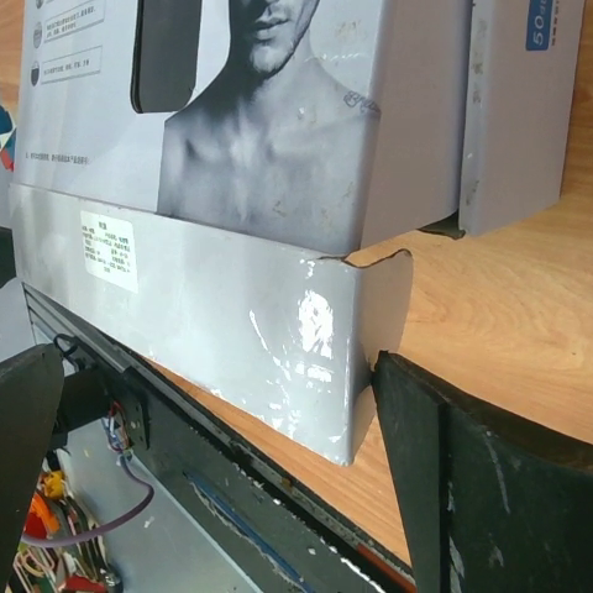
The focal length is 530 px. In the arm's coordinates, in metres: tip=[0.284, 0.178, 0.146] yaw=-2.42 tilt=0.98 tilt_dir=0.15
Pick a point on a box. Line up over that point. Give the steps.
Box: pixel (255, 135)
Spot straight below the gripper: (258, 340)
Error right in the image: about -0.016 m
Error up in the image: about 0.056 m
Image right, in the arm's axes = (cos(yaw), sin(yaw)) = (cos(-2.42), sin(-2.42)) = (-0.751, -0.661)
Image up, in the arm's axes = (-sin(yaw), cos(yaw)) = (0.661, -0.751)
Move = error right * image right + error up * image up = -0.016 * (-0.751, -0.661) + 0.056 * (0.661, -0.751) = (0.049, -0.031) m
New position = tip + move = (0.284, 0.178) + (0.049, -0.031) = (0.333, 0.147) m
Length of the move = sqrt(0.049^2 + (-0.031)^2) = 0.058 m
Lined up to begin with (within 0.02 m)? 0.058 >= 0.02, so no
